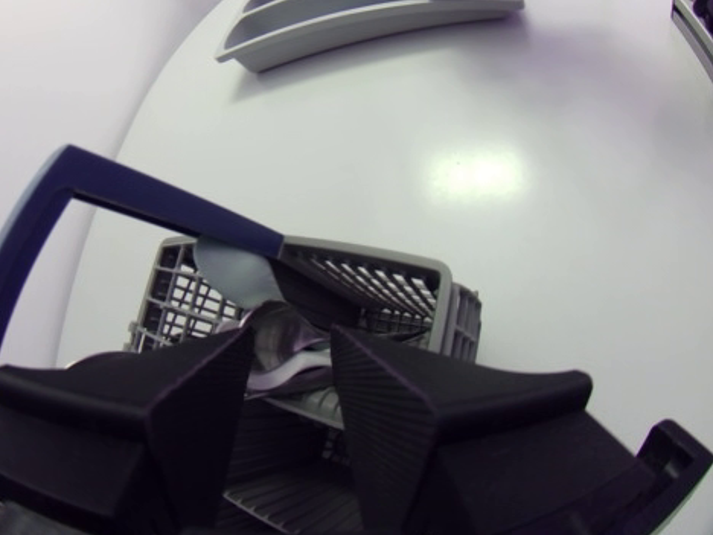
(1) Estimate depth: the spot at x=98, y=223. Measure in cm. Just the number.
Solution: 46
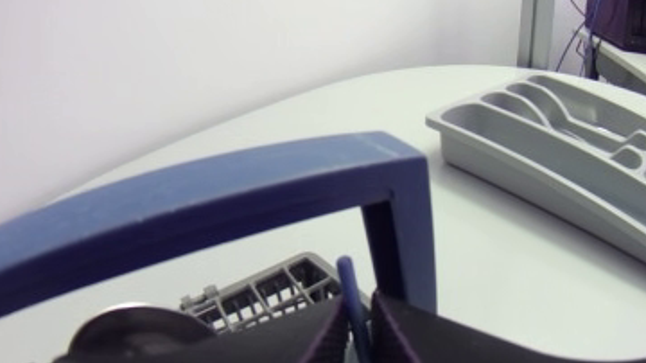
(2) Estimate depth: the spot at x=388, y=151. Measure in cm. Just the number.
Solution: 8
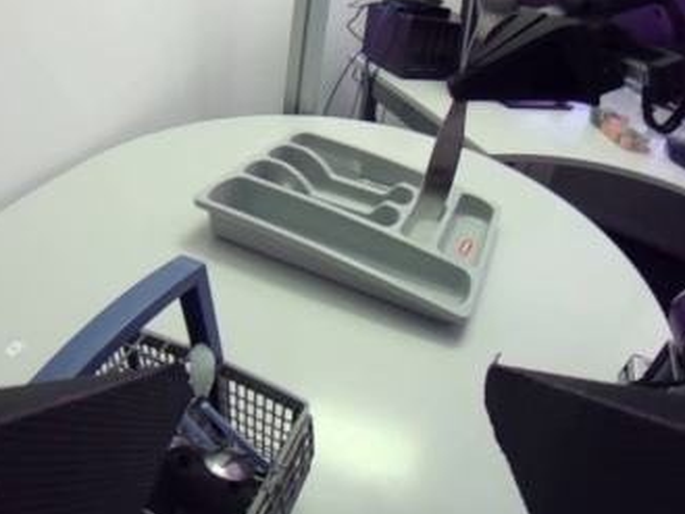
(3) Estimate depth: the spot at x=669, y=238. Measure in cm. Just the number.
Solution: 204
